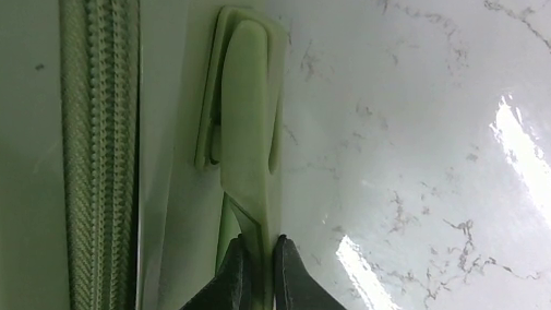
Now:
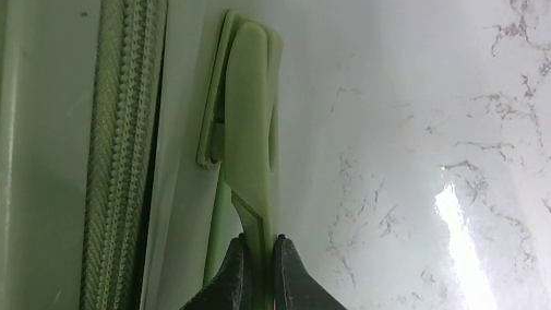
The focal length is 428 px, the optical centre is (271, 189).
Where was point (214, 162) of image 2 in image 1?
moved
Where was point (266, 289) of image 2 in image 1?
on the gripper
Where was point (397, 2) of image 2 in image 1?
out of view
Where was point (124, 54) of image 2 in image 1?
moved
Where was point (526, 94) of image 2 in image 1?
out of view
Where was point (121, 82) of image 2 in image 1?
moved
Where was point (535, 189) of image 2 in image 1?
out of view
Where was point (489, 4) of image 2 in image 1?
out of view
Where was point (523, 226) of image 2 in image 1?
[445, 20]
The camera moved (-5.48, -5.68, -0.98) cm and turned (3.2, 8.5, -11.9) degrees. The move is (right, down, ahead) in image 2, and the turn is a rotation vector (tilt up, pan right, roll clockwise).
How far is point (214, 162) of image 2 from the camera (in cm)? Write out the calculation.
Same point in image 1: it moved, so can't triangulate
Depth ≈ 14.9 cm
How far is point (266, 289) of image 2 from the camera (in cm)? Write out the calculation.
Same point in image 1: it moves with the camera, so can't triangulate
Depth ≈ 13.0 cm
